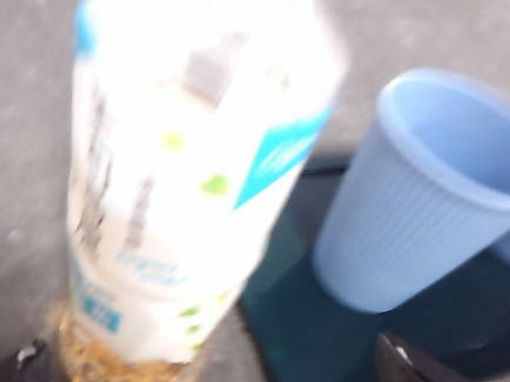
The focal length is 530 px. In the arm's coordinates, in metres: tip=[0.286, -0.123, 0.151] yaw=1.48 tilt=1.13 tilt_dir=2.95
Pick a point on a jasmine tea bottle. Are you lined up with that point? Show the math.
Jasmine tea bottle: at (173, 176)
Going straight down, the gripper lands: below the image
Error right in the image ≈ -0.017 m
Error up in the image ≈ 0.026 m
Image right, in the arm's axes = (cos(yaw), sin(yaw)) = (cos(1.48), sin(1.48)) = (0.091, 0.996)
Image up, in the arm's axes = (-sin(yaw), cos(yaw)) = (-0.996, 0.091)
Move = error right · image right + error up · image up = -0.017 · (0.091, 0.996) + 0.026 · (-0.996, 0.091) = (-0.027, -0.015) m
Goal = tip + move = (0.286, -0.123) + (-0.027, -0.015) = (0.259, -0.138) m
Distance to move = √((-0.027)² + (-0.015)²) = 0.031 m
Lined up (within 0.02 m)? 0.031 ≥ 0.02, so no
